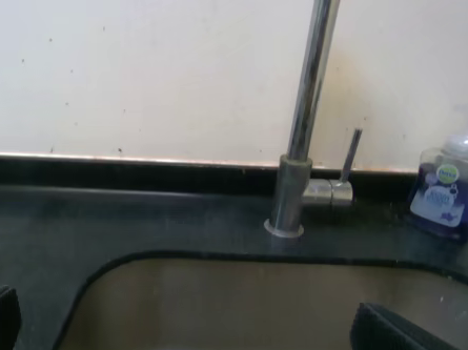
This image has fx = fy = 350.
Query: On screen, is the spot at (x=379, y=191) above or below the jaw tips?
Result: Above.
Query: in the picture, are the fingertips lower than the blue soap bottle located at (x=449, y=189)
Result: Yes.
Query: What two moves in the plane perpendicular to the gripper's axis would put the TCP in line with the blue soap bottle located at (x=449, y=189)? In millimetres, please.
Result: Right 313 millimetres / down 119 millimetres.
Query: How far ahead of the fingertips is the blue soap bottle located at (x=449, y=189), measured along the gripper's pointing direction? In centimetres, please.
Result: 29.8 centimetres.
